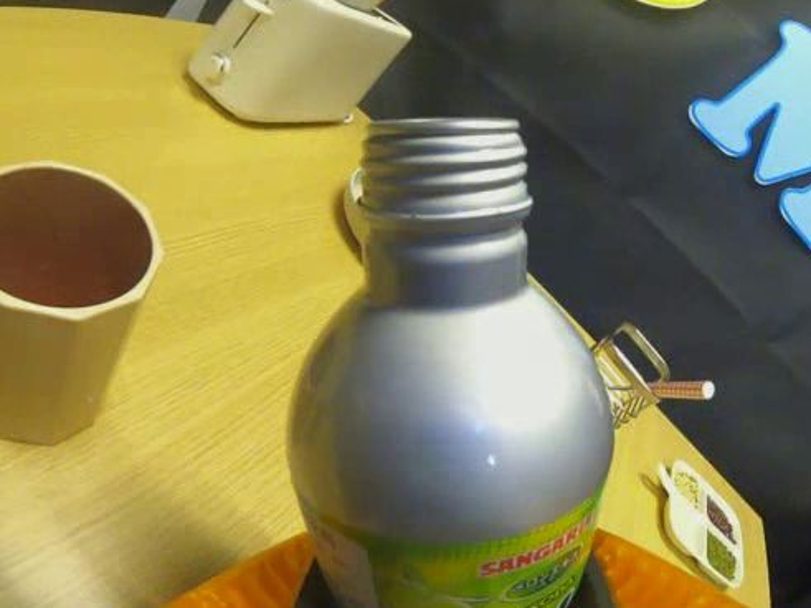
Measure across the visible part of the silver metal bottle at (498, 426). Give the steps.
Real span ≈ 5.5 cm
Opposite edges: (302, 379), (610, 453)
Span in pixels = √((610 − 302)² + (453 − 379)²) = 317 px
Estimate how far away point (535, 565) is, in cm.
8.8
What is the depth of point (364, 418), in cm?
8.0
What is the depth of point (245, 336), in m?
0.303
